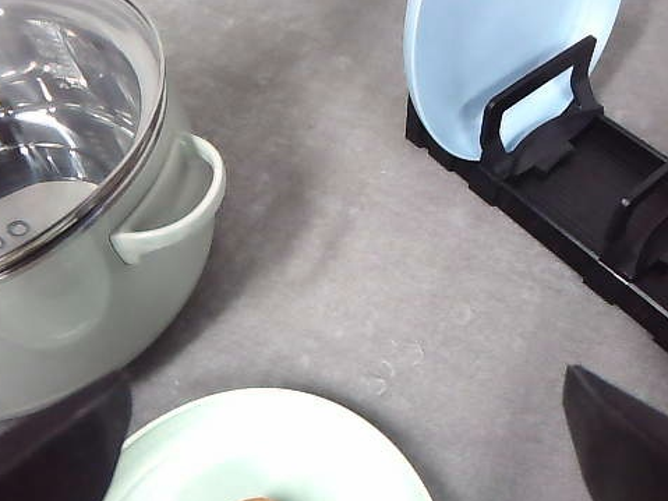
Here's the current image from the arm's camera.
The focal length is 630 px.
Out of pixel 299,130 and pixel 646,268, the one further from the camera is pixel 299,130.
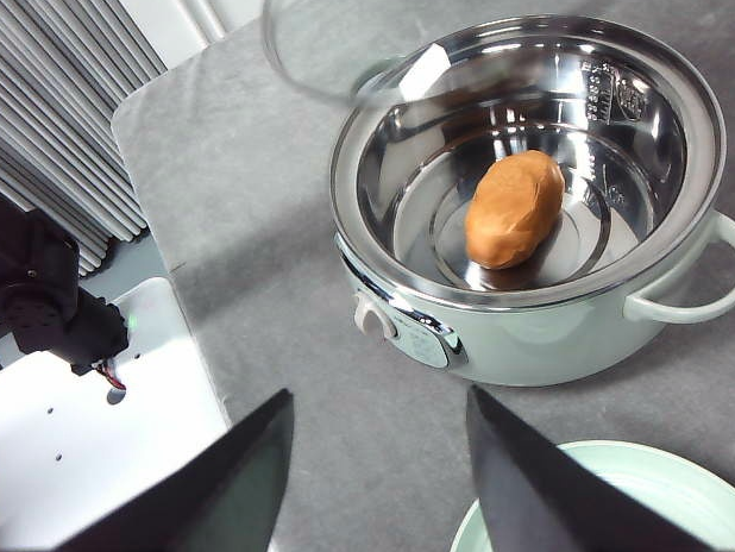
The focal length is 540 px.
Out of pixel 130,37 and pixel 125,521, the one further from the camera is pixel 130,37.
